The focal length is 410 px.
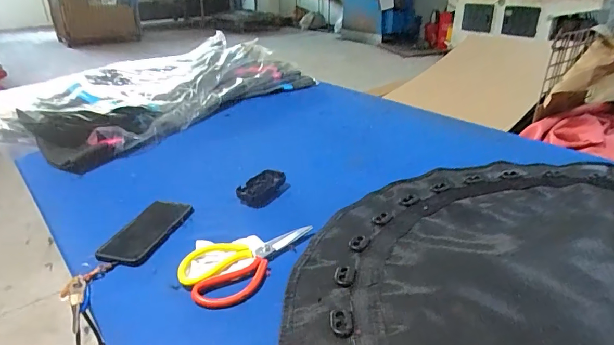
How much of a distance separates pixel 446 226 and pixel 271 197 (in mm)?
314

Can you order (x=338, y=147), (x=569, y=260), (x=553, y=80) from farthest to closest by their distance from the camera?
(x=553, y=80) → (x=338, y=147) → (x=569, y=260)

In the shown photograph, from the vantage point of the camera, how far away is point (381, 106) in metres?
1.300

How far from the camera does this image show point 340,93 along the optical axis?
1.402 m

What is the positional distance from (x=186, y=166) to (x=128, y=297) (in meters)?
0.665

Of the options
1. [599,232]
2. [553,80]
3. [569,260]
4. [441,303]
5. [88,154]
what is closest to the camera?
[441,303]

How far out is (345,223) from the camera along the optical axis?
68.5 centimetres

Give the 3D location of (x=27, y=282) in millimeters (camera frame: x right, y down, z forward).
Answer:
(-1181, 467, 1725)

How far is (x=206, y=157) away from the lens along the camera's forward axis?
1.232 m

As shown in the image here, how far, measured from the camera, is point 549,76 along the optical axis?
146.7cm

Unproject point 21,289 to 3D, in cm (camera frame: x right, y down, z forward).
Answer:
(-119.2, 48.9, 170.3)

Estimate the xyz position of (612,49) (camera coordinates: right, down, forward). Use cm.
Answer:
(108.3, -43.6, 144.6)

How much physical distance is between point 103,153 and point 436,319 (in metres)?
0.825

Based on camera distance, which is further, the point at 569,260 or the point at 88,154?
the point at 88,154

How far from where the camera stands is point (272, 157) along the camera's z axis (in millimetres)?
1338

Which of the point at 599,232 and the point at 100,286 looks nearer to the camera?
the point at 100,286

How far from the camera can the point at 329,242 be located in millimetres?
639

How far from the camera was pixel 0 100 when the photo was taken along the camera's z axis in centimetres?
113.9

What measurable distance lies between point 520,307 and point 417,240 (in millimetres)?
176

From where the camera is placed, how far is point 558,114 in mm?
1512

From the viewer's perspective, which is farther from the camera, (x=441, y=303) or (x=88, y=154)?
(x=88, y=154)

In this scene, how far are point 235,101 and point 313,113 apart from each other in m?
0.257

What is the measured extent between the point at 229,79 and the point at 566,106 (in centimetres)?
123.7
